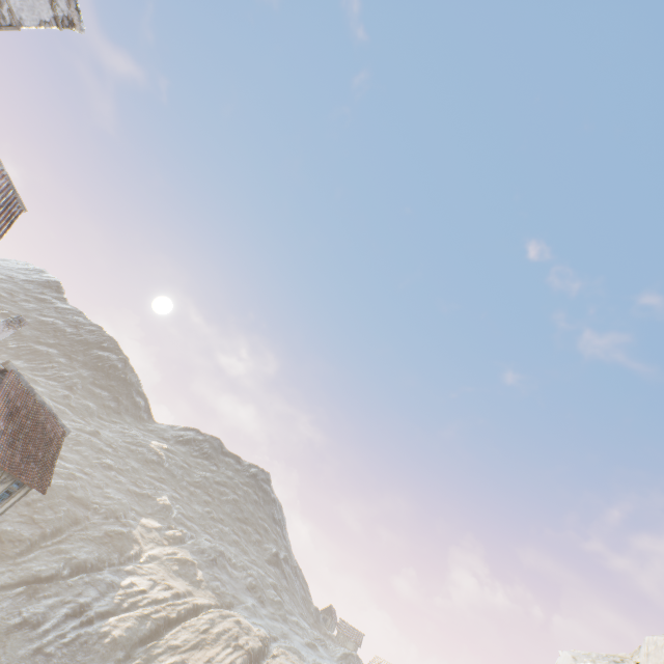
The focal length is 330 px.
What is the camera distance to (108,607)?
3441 cm

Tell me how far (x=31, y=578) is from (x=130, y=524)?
1996 centimetres

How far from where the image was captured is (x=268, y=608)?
198ft

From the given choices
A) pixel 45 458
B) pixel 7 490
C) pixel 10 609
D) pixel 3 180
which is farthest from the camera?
pixel 10 609

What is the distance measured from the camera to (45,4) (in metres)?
11.8

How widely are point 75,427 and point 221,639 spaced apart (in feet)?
181

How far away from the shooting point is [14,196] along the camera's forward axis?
13555 millimetres

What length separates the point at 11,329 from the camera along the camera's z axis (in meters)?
17.4

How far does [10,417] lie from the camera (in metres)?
16.0

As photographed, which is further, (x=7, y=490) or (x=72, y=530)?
(x=72, y=530)

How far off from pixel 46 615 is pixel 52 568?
6008mm

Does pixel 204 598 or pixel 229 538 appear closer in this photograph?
pixel 204 598

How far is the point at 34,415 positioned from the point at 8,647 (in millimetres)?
23572

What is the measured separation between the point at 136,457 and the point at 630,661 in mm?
88657

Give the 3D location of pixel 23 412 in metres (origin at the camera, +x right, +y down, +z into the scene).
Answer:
(-15.69, 4.09, 16.88)

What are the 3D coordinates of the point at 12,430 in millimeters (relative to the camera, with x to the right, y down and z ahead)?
(-15495, 4762, 16125)

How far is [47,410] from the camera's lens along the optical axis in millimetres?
19047

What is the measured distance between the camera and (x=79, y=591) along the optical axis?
1332 inches

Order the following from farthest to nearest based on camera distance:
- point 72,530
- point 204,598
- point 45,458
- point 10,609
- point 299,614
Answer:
1. point 299,614
2. point 204,598
3. point 72,530
4. point 10,609
5. point 45,458

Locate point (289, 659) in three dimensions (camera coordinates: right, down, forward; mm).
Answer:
(-5395, 42026, 42625)

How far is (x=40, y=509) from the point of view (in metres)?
40.9

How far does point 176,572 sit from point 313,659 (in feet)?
79.4

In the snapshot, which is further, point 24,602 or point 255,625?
point 255,625
